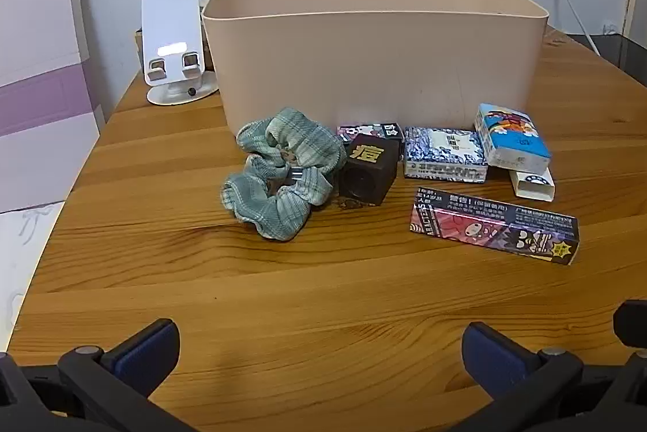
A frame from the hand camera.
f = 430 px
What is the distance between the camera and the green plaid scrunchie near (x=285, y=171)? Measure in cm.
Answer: 29.8cm
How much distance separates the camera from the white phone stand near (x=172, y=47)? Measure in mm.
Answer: 424mm
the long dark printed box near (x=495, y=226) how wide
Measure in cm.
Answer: 3.2cm
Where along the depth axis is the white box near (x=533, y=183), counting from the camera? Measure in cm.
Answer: 29.9cm
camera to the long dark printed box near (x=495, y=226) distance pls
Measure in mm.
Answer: 256mm
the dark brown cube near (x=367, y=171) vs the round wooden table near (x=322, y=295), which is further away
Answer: the dark brown cube
